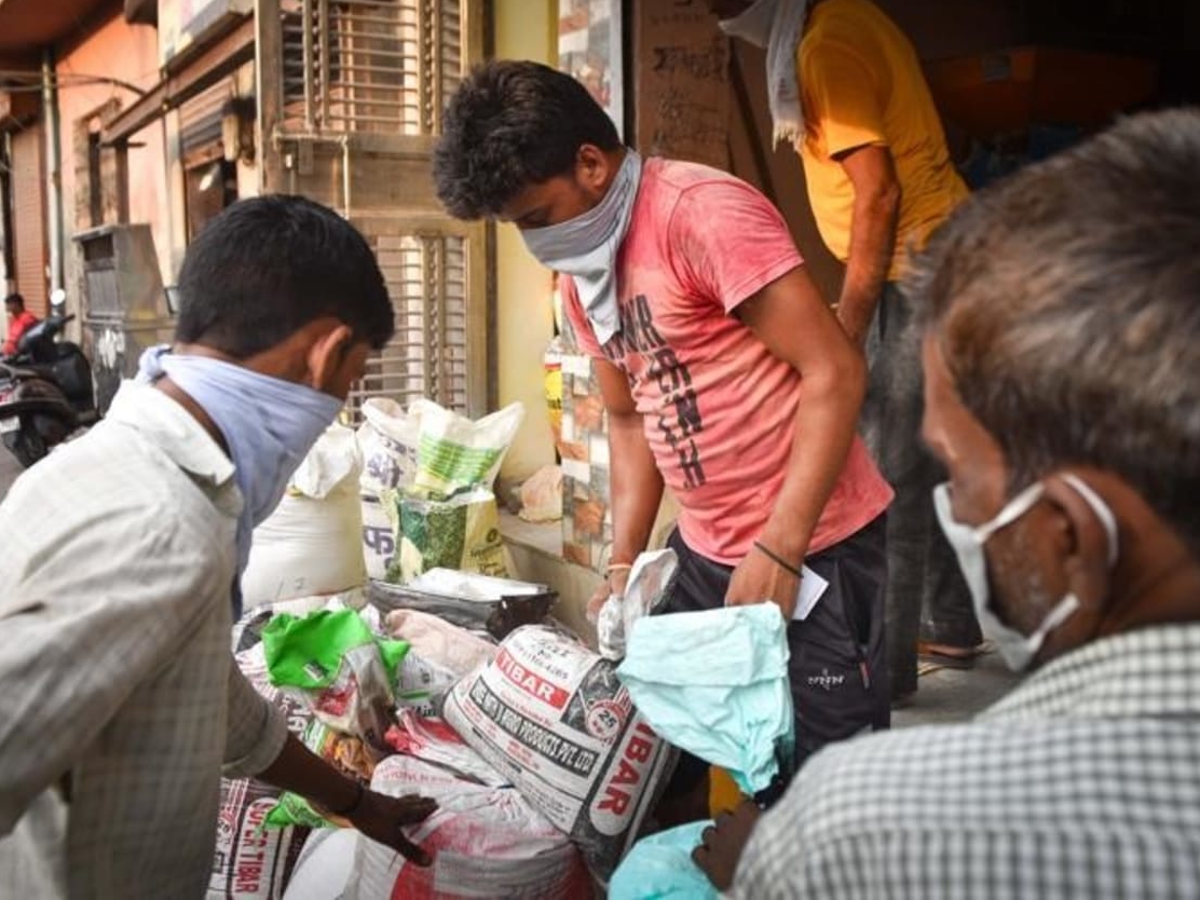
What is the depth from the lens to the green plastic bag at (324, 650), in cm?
300.8
